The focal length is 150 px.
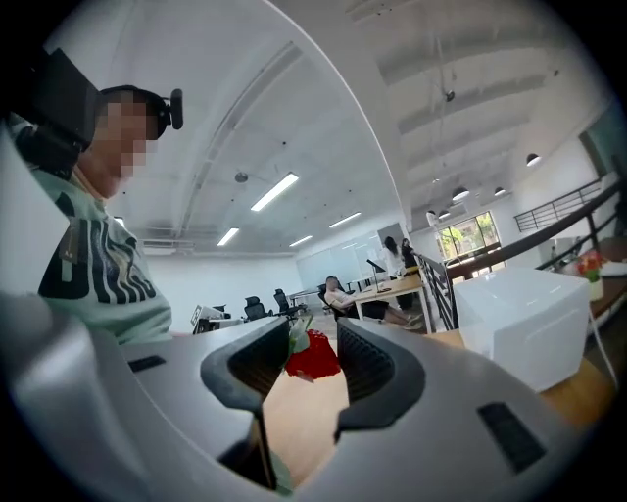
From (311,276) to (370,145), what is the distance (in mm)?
5296

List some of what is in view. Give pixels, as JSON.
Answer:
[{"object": "red strawberry", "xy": [314, 357]}]

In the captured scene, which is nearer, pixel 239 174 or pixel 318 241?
pixel 239 174

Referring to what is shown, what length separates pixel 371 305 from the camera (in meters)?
2.151

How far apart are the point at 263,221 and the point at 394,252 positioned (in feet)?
14.048

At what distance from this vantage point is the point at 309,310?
5651 millimetres

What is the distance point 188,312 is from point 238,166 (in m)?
4.418

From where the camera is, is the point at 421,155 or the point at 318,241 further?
the point at 318,241

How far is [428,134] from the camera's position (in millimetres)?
2537

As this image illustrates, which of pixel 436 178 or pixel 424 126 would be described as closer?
pixel 424 126

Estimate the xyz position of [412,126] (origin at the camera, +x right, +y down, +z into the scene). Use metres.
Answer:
(2.135, -2.609, 2.335)

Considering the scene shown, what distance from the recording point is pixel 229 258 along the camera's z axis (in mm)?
5210

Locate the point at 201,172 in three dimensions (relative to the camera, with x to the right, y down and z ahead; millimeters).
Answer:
(-2024, -1330, 2087)

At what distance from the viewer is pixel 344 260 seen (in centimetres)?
582.1

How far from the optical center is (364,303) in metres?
2.214

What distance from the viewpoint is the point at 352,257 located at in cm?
569.1

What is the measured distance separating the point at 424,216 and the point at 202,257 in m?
9.716

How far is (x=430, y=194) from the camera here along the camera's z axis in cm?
546.1
